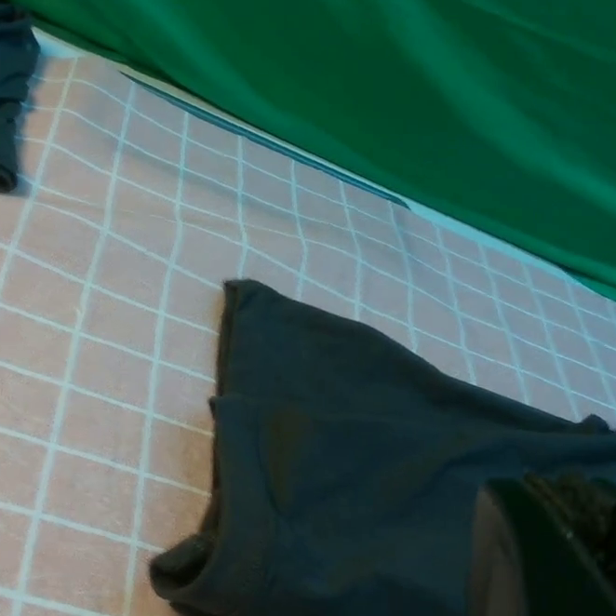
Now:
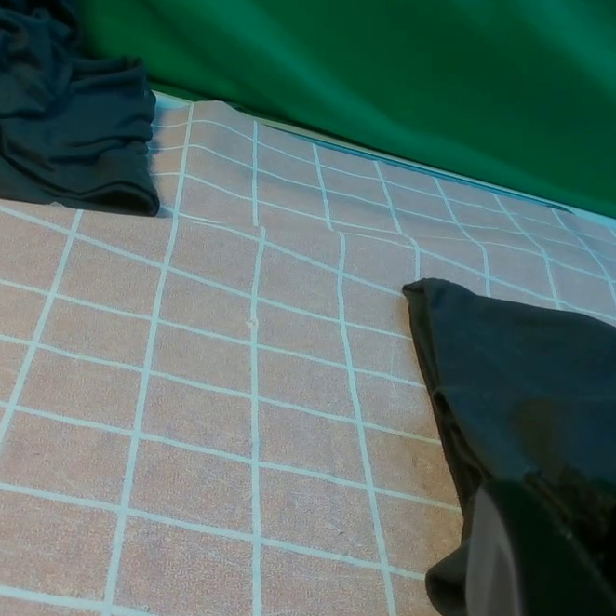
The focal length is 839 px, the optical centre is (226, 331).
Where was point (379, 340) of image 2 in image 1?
[189, 333]
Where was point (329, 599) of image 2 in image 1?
[83, 565]
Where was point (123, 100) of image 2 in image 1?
[6, 52]
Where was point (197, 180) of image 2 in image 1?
[63, 150]
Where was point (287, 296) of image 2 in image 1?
[119, 284]
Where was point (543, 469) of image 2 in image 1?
[280, 469]
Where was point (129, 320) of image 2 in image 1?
out of view
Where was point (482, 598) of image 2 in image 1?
on the gripper
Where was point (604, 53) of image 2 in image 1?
[454, 73]
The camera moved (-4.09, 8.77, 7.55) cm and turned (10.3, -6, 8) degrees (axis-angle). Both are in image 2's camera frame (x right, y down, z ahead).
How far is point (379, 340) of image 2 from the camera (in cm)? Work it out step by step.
Same point in image 1: (189, 333)
Lens distortion: small
With the camera's turn undone = (189, 333) rotated by (-10.3, 6, -8) degrees = (288, 484)
Shift in y = 484 - 340 = 144 px
Pixels from centre = 484 - 331 = 153 px
Depth = (focal length · move down - pixels from centre · move ahead) / shift = (839 · 8.77 - 153 · 7.55) / 144 = (7358.03 - 1155.15) / 144 = 6202.88 / 144 = 43.1 cm
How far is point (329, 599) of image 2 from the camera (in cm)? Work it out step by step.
Same point in image 1: (83, 565)
Lens distortion: small
With the camera's turn undone = (83, 565) rotated by (-10.3, 6, -8) degrees = (212, 747)
Shift in y = 747 - 599 = 148 px
Pixels from centre = 747 - 331 = 416 px
Depth = (focal length · move down - pixels from centre · move ahead) / shift = (839 · 8.77 - 416 · 7.55) / 148 = (7358.03 - 3140.8) / 148 = 4217.23 / 148 = 28.5 cm
